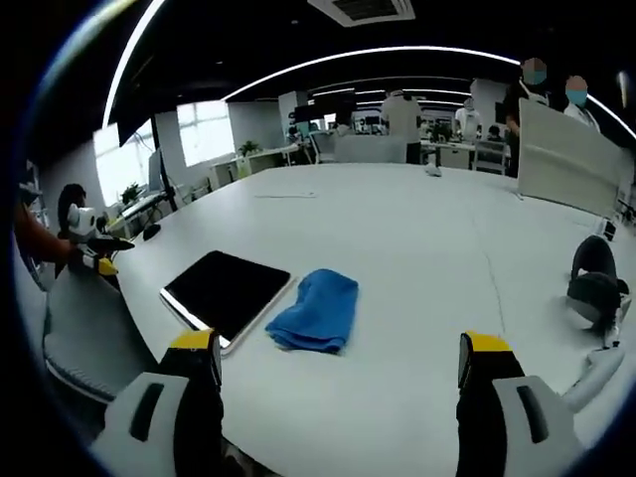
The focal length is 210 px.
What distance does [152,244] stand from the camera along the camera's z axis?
1.650 ft

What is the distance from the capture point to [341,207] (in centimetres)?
52.6

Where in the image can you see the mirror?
[227, 291]

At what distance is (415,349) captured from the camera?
180 mm

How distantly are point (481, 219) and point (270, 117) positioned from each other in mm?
6571

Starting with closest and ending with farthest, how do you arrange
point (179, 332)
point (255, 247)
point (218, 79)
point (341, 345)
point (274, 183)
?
point (341, 345), point (179, 332), point (255, 247), point (274, 183), point (218, 79)

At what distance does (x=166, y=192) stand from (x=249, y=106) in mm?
5539

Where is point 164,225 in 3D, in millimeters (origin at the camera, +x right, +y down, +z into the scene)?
(-677, -69, 656)

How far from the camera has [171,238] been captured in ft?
1.680

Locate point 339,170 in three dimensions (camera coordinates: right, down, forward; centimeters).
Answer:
(4.4, -33.7, 94.5)

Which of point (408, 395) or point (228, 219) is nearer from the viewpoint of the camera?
point (408, 395)

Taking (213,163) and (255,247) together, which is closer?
(255,247)

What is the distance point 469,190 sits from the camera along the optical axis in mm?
565

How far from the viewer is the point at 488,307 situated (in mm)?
197

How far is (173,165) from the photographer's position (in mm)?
3584

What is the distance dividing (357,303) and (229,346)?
0.538ft

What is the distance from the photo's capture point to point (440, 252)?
0.309 m

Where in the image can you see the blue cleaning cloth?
(316, 311)

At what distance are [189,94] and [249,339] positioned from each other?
5814 mm
